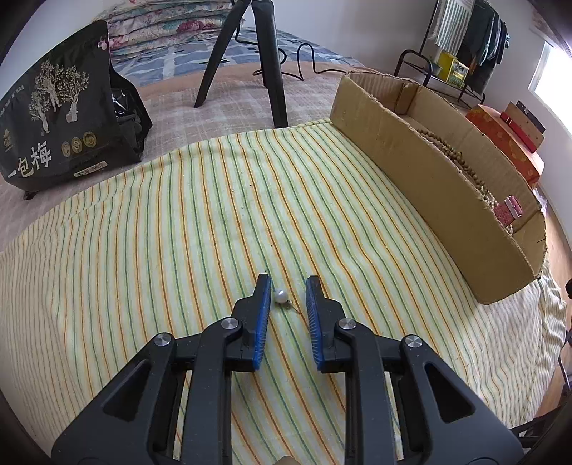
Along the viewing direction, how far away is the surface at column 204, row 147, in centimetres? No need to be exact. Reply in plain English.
Somewhere near 18 cm.
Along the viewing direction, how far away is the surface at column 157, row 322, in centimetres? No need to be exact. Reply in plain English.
Somewhere near 10 cm.
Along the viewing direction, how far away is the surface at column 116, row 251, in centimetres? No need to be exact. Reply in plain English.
Somewhere near 12 cm.
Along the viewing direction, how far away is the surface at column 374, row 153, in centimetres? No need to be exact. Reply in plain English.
Somewhere near 19 cm.
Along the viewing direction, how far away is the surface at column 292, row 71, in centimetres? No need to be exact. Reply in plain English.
Somewhere near 33 cm.
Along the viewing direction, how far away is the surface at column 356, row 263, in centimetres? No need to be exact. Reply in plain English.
Somewhere near 14 cm.
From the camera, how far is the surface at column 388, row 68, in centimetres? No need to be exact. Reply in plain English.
The depth is 152 cm.
